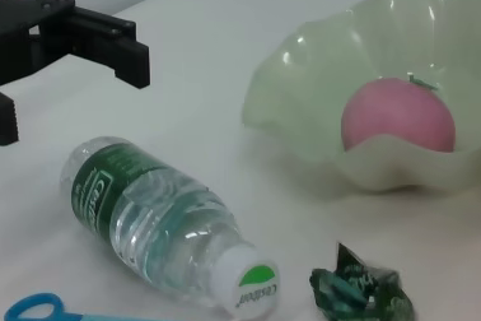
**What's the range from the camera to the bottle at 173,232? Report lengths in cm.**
That's 39.5 centimeters.

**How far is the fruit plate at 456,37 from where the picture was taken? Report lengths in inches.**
Maybe 21.3 inches.

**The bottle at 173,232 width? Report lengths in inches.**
I'd estimate 2.2 inches.

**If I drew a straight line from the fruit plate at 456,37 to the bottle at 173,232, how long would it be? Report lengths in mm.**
Just about 262 millimeters.

